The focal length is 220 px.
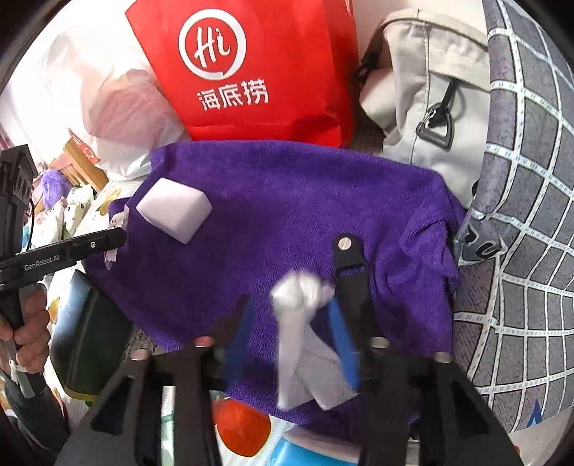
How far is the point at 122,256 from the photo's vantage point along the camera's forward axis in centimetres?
19.0

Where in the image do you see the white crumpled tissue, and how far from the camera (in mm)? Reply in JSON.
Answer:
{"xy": [298, 323], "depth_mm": 127}

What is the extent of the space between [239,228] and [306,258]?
0.235 ft

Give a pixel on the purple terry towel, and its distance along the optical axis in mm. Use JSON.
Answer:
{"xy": [287, 201], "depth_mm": 204}

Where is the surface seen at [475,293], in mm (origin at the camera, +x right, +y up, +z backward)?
(113, -30, -98)

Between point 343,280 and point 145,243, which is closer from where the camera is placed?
point 343,280

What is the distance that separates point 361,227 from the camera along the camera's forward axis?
0.573 feet

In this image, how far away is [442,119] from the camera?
0.127m

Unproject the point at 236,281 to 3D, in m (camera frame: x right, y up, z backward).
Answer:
(-0.045, -0.030, -0.173)

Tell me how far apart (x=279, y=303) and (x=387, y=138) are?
19.9 cm

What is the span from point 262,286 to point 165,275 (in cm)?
10.2

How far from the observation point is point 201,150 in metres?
0.244

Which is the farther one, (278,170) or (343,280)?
(278,170)

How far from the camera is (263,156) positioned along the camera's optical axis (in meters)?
0.217

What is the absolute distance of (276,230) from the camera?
7.51 inches

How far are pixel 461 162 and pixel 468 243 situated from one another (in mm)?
72

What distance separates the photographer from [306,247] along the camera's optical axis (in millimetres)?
177

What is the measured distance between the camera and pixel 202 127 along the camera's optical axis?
24.8 cm

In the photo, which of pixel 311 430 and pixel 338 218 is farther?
pixel 338 218
